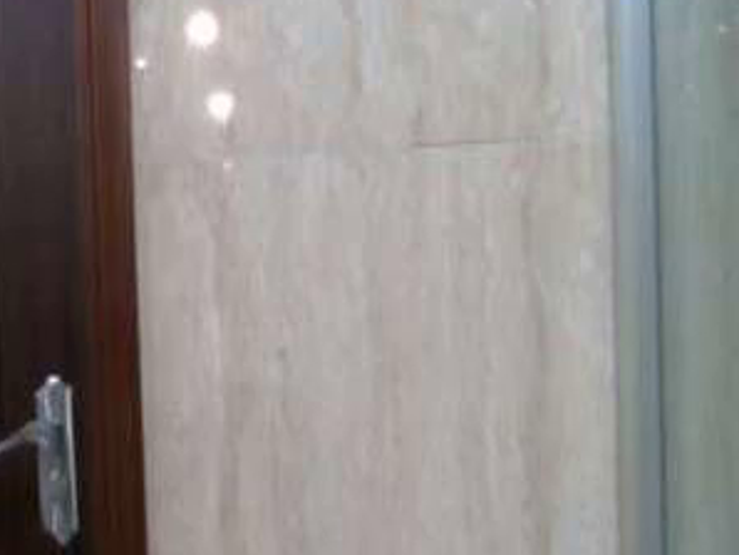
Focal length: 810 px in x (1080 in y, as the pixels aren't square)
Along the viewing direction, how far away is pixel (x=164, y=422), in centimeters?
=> 84 cm.
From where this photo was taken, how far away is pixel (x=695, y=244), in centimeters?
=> 84 cm.
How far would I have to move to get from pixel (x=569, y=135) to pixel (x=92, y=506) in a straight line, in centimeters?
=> 58 cm.
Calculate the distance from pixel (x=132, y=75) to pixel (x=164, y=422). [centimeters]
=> 28 cm.
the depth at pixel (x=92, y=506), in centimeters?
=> 80 cm.
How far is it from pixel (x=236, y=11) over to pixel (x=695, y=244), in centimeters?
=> 49 cm.
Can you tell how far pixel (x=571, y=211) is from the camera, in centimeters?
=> 91 cm.
